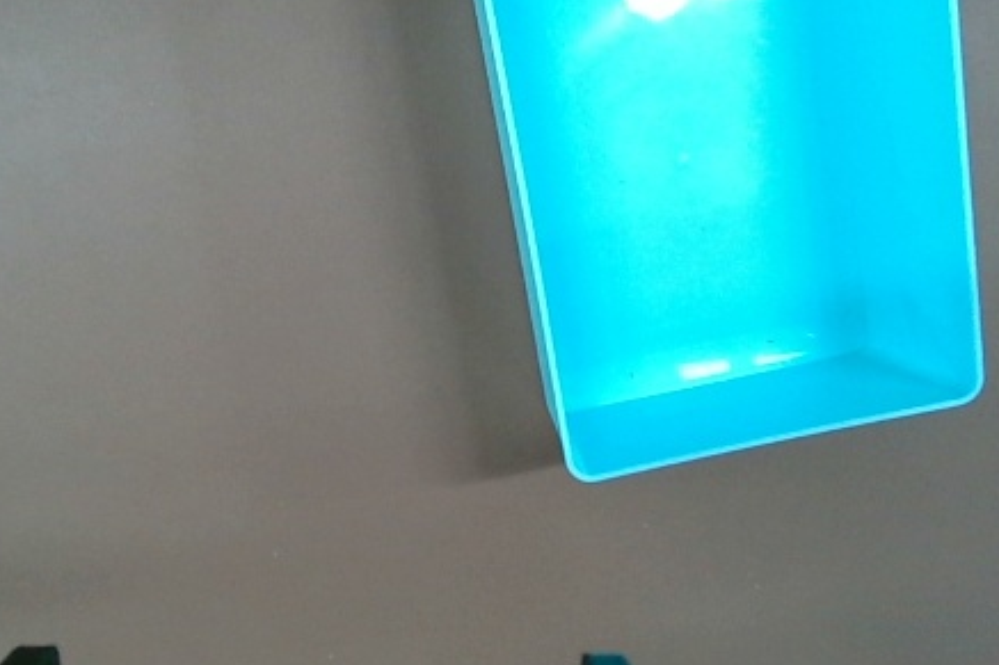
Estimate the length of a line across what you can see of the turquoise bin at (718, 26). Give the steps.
Actual size: about 24.7 cm
Edge pixels: (509, 180), (962, 100)
Size in pixels = sqrt((962 - 509)^2 + (180 - 100)^2) = 460 px
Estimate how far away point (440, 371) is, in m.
0.60
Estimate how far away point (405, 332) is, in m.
0.59
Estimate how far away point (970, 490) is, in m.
0.62
